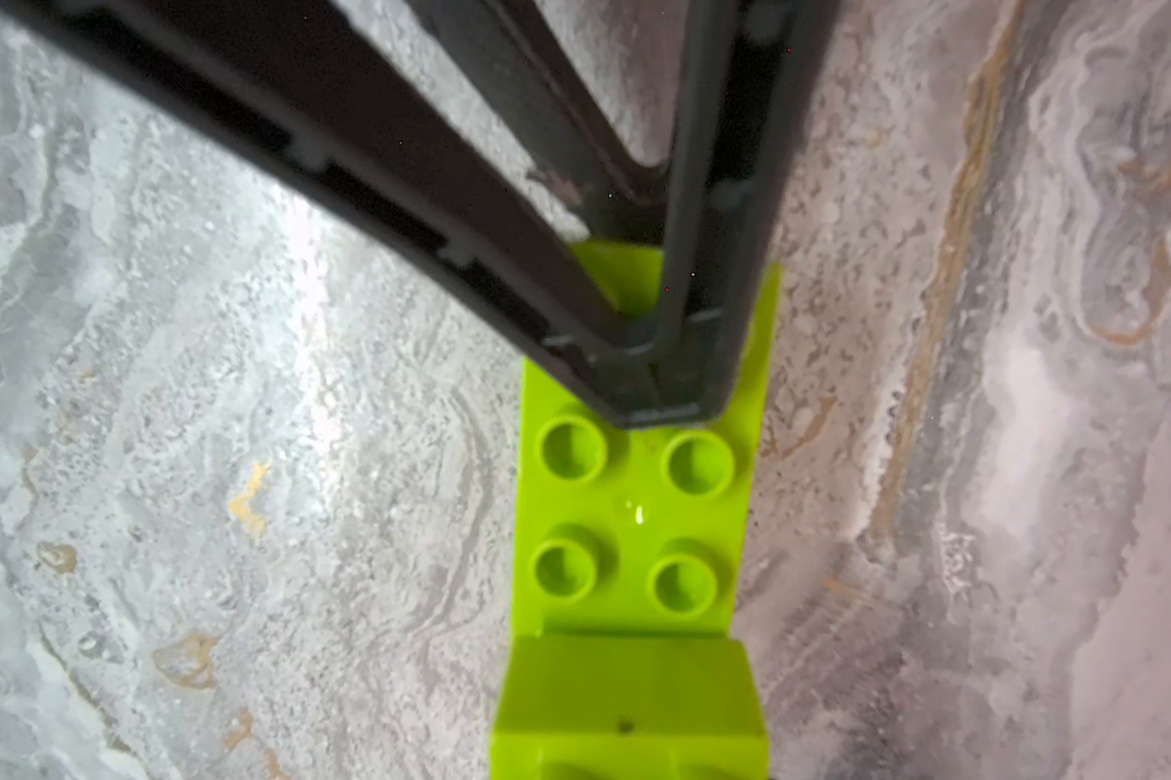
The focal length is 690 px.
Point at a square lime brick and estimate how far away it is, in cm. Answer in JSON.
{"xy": [631, 746], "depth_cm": 7.8}
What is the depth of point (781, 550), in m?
0.136
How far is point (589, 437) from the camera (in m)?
0.089
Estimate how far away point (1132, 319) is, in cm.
11.8
